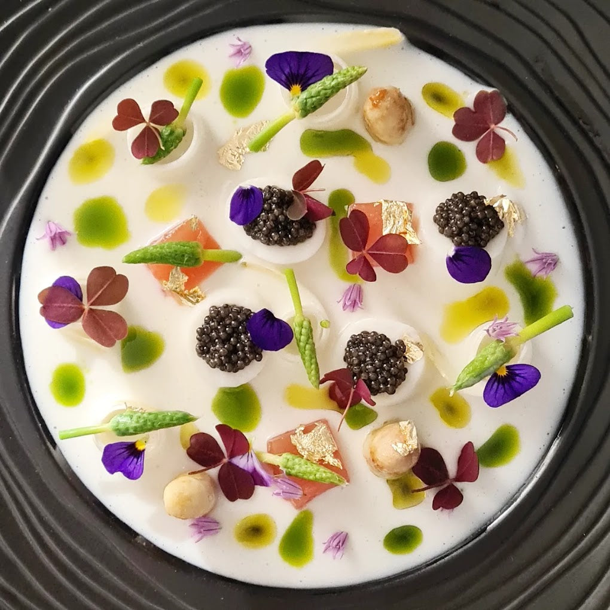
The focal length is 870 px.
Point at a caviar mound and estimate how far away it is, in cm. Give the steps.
Location: (278, 220)
Opposite edges: (263, 206), (301, 243)
Apparent size = sqrt((301 - 263)**2 + (243 - 206)**2) = 53 px
Real size ~ 1.5 cm
Depth = focal length * real size / apparent size = 870 * 1.5 / 53 = 24.6 cm
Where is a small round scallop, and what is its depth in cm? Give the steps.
Location: (274, 250)
Opposite edges: (230, 192), (305, 260)
Apparent size = sqrt((305 - 230)**2 + (260 - 192)**2) = 101 px
Real size ~ 2.9 cm
Depth = focal length * real size / apparent size = 870 * 2.9 / 101 = 25.0 cm
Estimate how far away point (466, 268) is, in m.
0.243
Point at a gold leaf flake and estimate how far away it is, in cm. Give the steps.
Location: (316, 444)
Opposite edges: (295, 430), (342, 466)
Apparent size = sqrt((342 - 295)**2 + (466 - 430)**2) = 59 px
Real size ~ 1.7 cm
Depth = focal length * real size / apparent size = 870 * 1.7 / 59 = 25.1 cm
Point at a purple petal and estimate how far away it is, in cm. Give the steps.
Location: (298, 69)
Opposite edges: (267, 70), (334, 67)
Apparent size = sqrt((334 - 267)**2 + (70 - 67)**2) = 67 px
Real size ~ 1.8 cm
Depth = focal length * real size / apparent size = 870 * 1.8 / 67 = 23.4 cm
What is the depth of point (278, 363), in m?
0.255
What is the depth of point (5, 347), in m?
0.261
